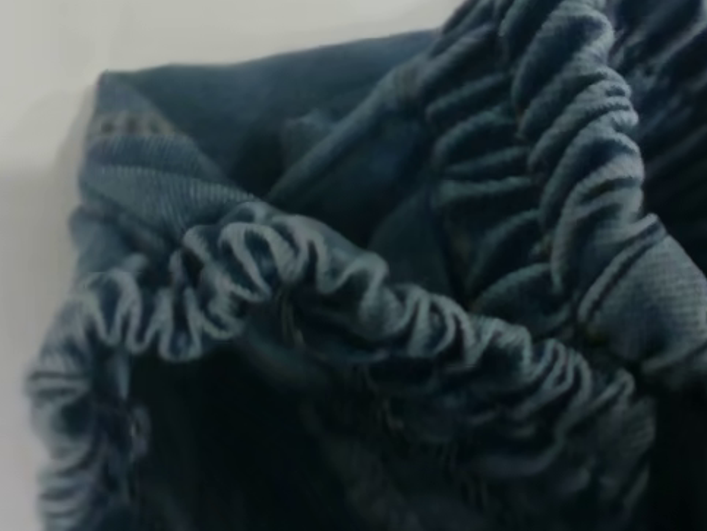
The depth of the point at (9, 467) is 0.24 m.
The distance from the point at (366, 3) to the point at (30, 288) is 0.13 m.
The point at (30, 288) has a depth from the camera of 0.24 m.
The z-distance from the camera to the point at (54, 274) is 0.24 m.
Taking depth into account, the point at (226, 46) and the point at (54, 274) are 0.08 m apart.
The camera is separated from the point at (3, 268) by 0.24 m.
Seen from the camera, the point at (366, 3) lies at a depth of 0.28 m.
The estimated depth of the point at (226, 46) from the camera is 0.26 m.
